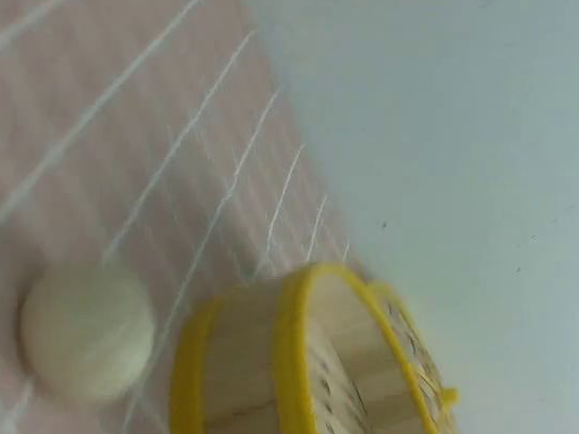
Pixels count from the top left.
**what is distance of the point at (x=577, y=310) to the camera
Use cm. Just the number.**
84.2

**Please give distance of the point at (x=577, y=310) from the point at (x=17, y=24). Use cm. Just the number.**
58.6

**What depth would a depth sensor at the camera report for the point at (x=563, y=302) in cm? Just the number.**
84.1

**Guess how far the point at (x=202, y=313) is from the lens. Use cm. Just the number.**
49.7

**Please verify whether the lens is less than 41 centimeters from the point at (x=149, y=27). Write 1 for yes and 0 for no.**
0

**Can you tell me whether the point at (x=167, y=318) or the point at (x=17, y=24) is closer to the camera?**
point at (x=17, y=24)

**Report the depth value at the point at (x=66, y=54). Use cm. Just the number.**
45.2

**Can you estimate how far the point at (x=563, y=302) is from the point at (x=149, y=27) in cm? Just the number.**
46.8

